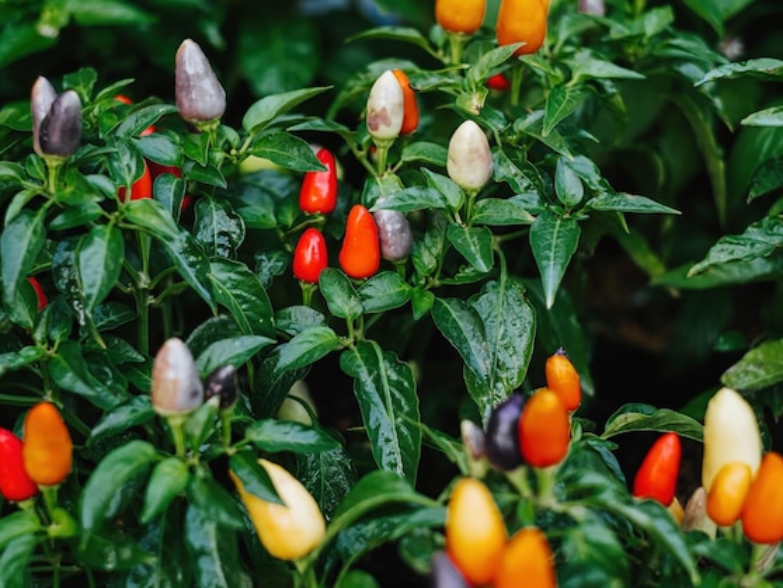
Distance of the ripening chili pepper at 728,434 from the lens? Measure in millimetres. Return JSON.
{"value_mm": 524}

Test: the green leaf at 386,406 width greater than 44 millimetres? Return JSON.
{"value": false}

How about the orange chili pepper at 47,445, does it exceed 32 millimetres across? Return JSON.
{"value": false}

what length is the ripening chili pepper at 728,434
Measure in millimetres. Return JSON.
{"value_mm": 32}

